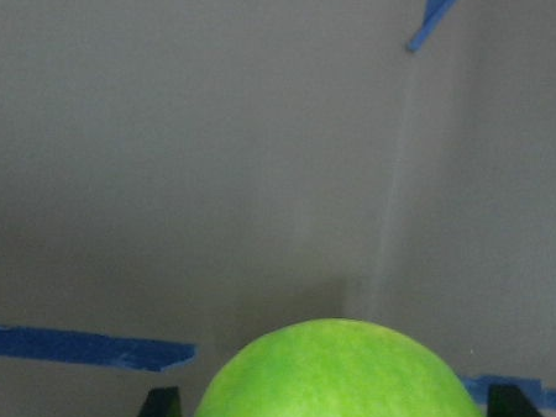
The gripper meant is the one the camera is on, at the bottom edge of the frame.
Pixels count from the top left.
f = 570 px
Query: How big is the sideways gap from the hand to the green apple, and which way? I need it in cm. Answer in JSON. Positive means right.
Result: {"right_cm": -0.2}
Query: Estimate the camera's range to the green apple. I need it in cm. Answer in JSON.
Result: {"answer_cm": 13.5}
